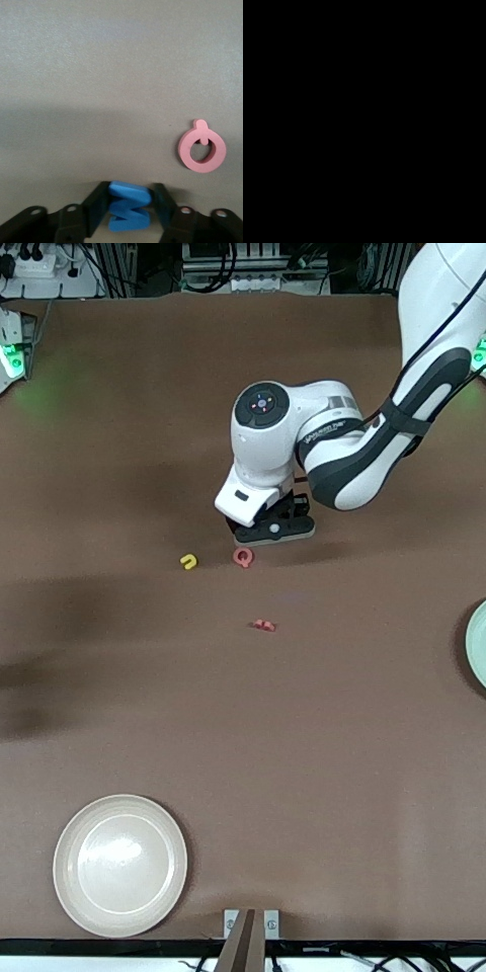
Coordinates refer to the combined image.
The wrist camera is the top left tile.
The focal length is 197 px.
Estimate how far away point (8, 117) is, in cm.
14.7
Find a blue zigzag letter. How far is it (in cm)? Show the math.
Pixel: (129, 212)
Endpoints: (130, 184), (130, 230)
Span in the image = 230 - 184 = 46 px
Physical span ~ 3.5 cm
Distance = focal length * physical span / span in the image = 197 * 3.5 / 46 = 15.0 cm
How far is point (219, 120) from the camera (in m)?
0.14
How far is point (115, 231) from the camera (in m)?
0.15
